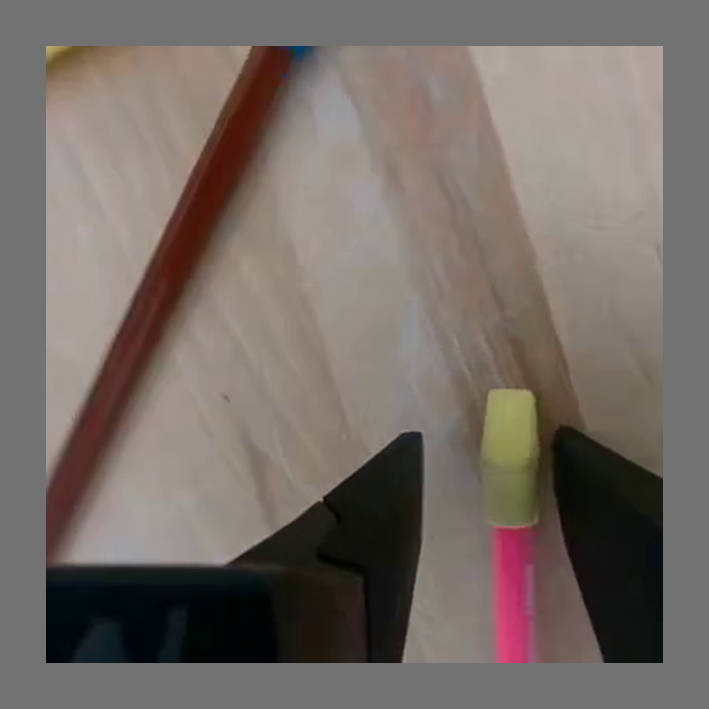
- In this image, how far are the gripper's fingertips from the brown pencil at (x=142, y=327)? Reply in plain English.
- From the fingertips, the distance to the brown pencil at (x=142, y=327) comes to 88 mm.
